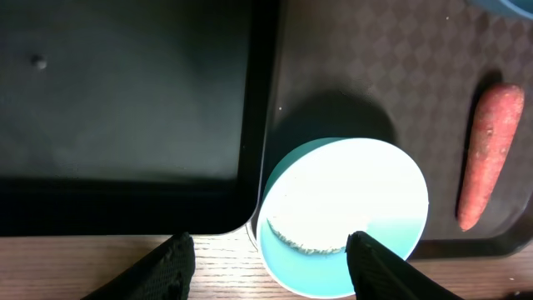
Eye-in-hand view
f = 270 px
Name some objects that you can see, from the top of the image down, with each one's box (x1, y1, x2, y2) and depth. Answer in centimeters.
black tray: [264, 0, 533, 259], 20.6 cm
black tray: [0, 0, 279, 236], 17.8 cm
orange carrot: [458, 83, 524, 231], 20.3 cm

